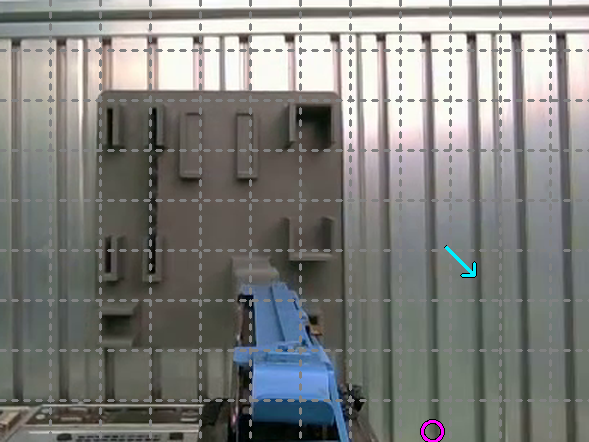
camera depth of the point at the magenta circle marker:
51.3 centimetres
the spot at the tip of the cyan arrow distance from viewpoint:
51.1 centimetres
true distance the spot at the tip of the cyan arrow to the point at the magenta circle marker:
13.9 centimetres
